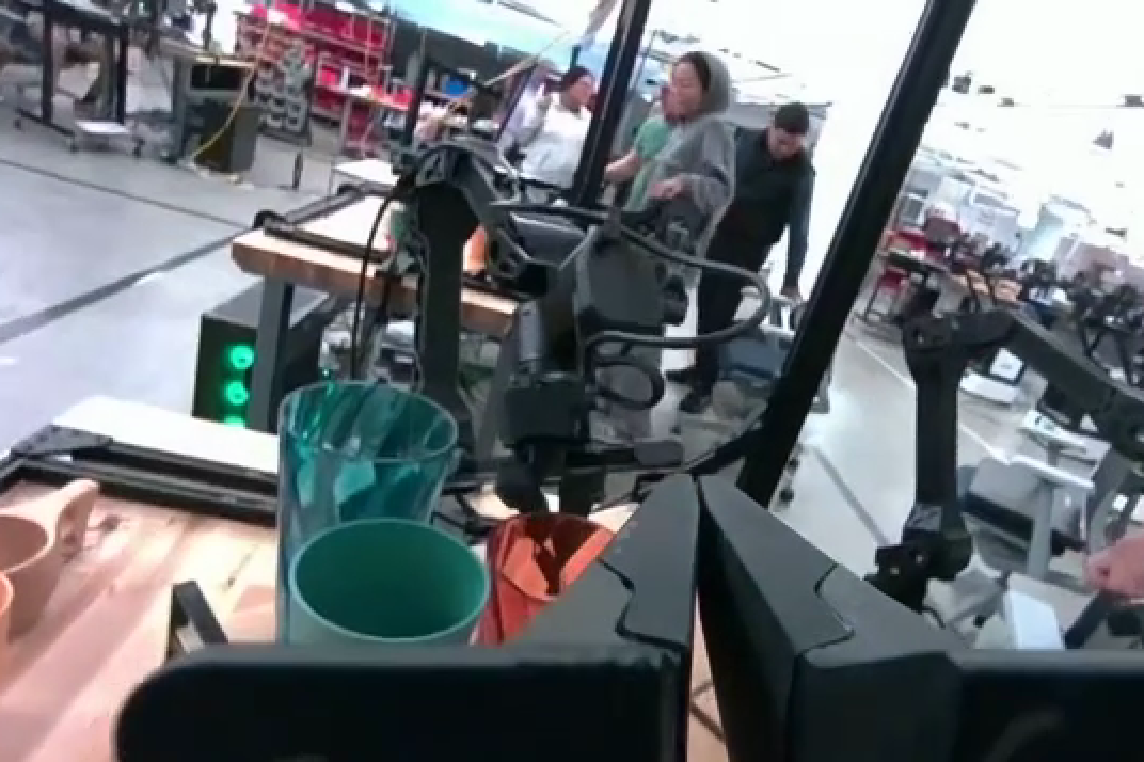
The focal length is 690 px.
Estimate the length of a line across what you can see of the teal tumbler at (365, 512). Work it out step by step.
True size ~ 7.9 cm
Edge pixels: (277, 511), (429, 513)
Size in the image = sqrt((429 - 277)**2 + (513 - 511)**2) = 152 px
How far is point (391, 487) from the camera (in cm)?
36.0
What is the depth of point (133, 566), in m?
0.614
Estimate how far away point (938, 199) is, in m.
4.724
